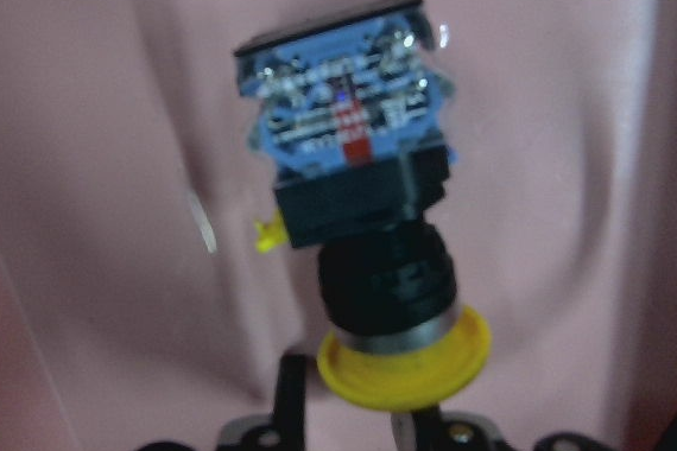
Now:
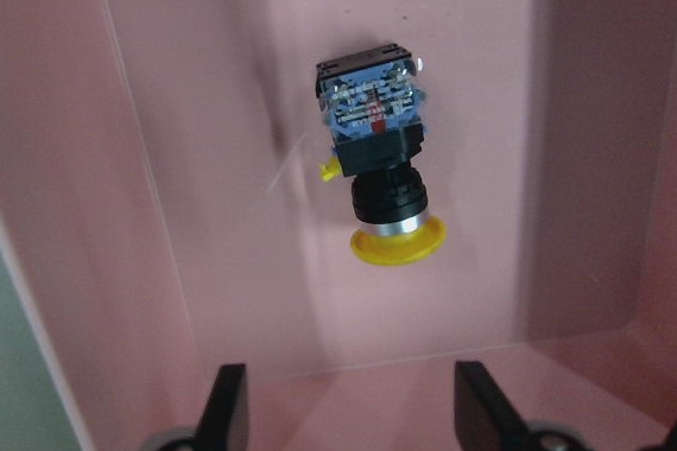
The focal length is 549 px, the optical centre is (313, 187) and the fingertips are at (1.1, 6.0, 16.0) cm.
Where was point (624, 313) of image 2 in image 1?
out of view
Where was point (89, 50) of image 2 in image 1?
out of view
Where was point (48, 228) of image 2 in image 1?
out of view
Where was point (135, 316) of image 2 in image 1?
out of view
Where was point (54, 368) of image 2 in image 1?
out of view
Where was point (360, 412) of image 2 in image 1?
out of view
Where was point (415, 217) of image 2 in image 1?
[431, 322]
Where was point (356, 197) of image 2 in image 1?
[324, 283]
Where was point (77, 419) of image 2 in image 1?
out of view
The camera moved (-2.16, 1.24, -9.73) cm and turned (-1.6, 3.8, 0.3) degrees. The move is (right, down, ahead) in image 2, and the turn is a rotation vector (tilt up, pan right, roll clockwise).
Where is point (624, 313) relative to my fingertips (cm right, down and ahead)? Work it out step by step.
In image 1: out of view, so can't triangulate
Depth by eye: about 27.4 cm
Right of the camera = (x - centre x) * depth / focal length = (624 - 313) * 27.4 / 549 = 15.5 cm
Down from the camera = (y - centre y) * depth / focal length = (313 - 187) * 27.4 / 549 = 6.3 cm
Offset = (right, down, depth) - fingertips = (15.5, 6.3, 27.4) - (1.1, 6.0, 16.0) = (14.4, 0.3, 11.4) cm
Between the fingers? no
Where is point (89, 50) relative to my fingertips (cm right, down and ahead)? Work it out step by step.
In image 1: out of view, so can't triangulate
Depth by eye: about 18.3 cm
Right of the camera = (x - centre x) * depth / focal length = (89 - 313) * 18.3 / 549 = -7.5 cm
Down from the camera = (y - centre y) * depth / focal length = (50 - 187) * 18.3 / 549 = -4.6 cm
Offset = (right, down, depth) - fingertips = (-7.5, -4.6, 18.3) - (1.1, 6.0, 16.0) = (-8.6, -10.6, 2.3) cm
Between the fingers? no
